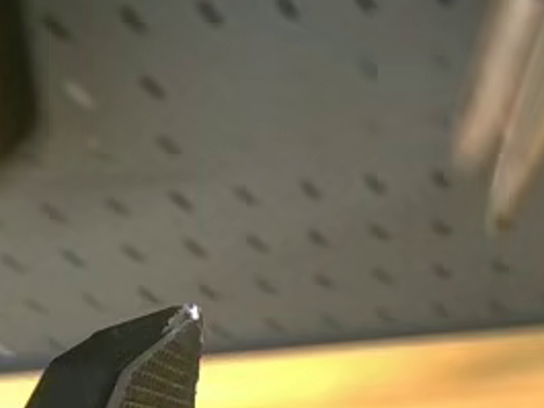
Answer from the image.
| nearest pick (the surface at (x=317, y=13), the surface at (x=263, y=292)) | The surface at (x=317, y=13). |
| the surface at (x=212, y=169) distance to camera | 30 cm. |
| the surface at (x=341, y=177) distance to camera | 29 cm. |
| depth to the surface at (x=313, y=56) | 26 cm. |
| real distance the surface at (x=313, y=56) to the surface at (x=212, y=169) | 6 cm. |
